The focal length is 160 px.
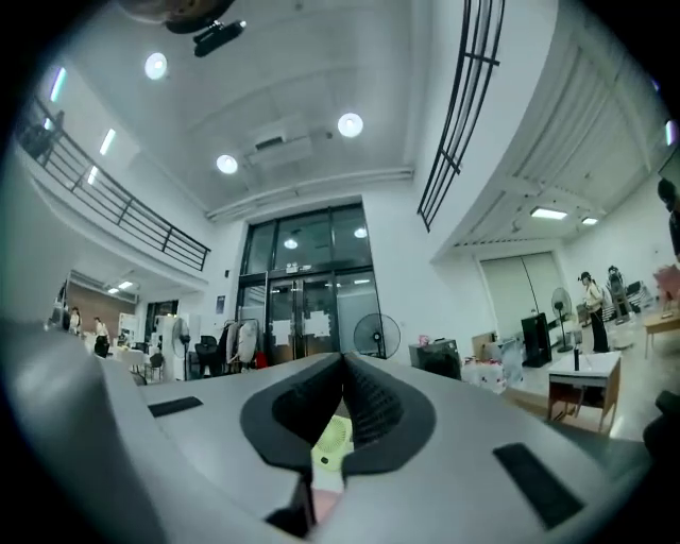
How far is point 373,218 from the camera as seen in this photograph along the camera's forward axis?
4.270 meters

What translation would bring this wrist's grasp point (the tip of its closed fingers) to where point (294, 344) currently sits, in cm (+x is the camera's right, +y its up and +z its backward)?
(-122.7, -158.5, -361.3)

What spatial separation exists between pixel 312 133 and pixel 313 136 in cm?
9.7

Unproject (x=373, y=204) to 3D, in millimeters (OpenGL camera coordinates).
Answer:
(831, 2154, -4427)

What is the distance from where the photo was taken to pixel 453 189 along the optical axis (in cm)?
217.9

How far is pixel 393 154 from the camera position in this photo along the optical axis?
13.278 feet

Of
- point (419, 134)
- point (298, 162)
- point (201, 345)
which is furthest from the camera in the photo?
point (298, 162)

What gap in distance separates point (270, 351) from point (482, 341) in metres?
5.131

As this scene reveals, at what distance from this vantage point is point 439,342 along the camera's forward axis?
229.2 cm

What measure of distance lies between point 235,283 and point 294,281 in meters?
1.967

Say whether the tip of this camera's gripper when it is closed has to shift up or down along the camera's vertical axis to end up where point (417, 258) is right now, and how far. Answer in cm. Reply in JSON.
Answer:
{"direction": "up", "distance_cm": 53.1}

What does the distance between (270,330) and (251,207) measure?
4048 millimetres

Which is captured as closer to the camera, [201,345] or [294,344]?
[201,345]

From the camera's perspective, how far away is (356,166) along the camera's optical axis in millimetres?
4429

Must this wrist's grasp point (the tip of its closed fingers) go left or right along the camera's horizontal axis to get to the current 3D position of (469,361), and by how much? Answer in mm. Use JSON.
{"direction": "right", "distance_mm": 2056}

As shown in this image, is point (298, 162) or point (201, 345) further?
point (298, 162)

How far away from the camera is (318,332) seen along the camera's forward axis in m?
3.755

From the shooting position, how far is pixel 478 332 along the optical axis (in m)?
2.954

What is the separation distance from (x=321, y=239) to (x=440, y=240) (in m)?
3.149

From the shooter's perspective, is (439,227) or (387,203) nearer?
(439,227)

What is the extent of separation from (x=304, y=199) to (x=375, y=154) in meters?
2.588

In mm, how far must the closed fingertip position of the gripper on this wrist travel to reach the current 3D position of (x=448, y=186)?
3638

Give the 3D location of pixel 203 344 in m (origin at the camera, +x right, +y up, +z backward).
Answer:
(-2.727, -1.282, -2.387)

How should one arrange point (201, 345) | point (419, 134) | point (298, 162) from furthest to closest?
point (298, 162), point (419, 134), point (201, 345)

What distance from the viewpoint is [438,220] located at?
114.35 inches

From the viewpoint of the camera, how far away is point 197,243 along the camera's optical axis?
13.885ft

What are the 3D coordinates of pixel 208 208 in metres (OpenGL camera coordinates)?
(-5.107, 2.613, -4.716)
